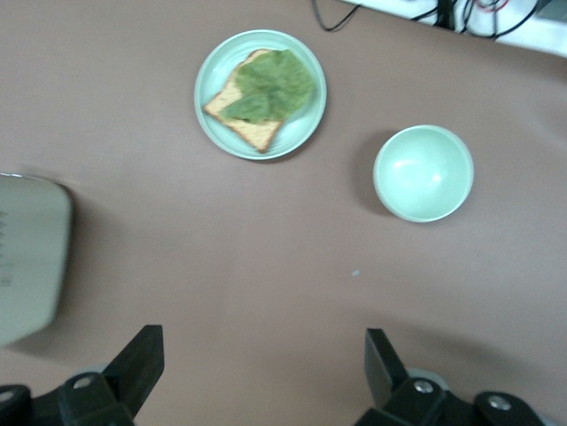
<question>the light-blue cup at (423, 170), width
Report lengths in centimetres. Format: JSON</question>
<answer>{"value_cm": 13.7}</answer>
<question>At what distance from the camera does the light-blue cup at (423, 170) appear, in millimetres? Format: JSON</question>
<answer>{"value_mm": 520}</answer>
